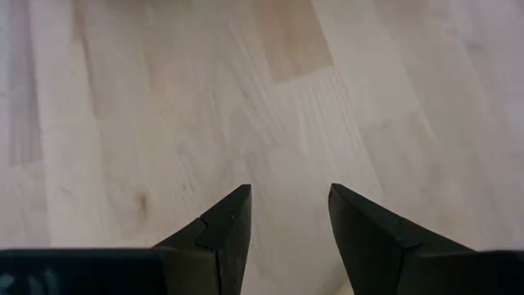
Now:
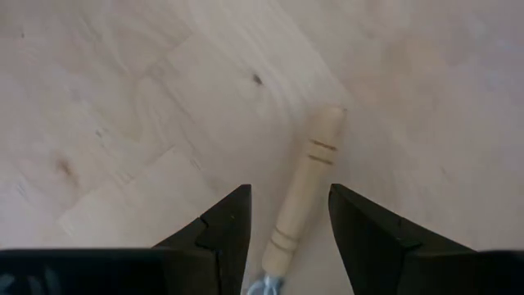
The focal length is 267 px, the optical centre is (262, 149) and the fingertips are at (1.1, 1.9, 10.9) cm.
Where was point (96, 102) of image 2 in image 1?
[194, 163]
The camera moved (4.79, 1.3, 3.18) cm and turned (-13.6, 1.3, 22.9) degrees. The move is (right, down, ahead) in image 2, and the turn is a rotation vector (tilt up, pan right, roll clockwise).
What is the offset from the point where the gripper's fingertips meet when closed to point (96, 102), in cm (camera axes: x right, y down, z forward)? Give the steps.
Same point in image 1: (194, 163)
Lens distortion: small
With the camera's turn undone = (194, 163) rotated by (13.6, -1.3, -22.9) degrees = (186, 128)
Parallax in x = 186 - 96 = 90 px
Pixels from centre = 186 - 262 = -76 px
Depth = (focal length * move right - pixels from centre * move ahead) / parallax = (267 * 4.79 - (-76) * 3.18) / 90 = (1278.93 - (-241.68)) / 90 = 1520.61 / 90 = 16.9 cm
Right of the camera = (x - centre x) * depth / focal length = (96 - 262) * 16.9 / 267 = -10.5 cm
Down from the camera = (y - centre y) * depth / focal length = (102 - 149) * 16.9 / 267 = -3.0 cm
From the fingertips = (right, down, depth) - fingertips = (-10.5, -3.0, 16.9) - (1.1, 1.9, 10.9) = (-11.6, -4.9, 6.0) cm
Between the fingers? no
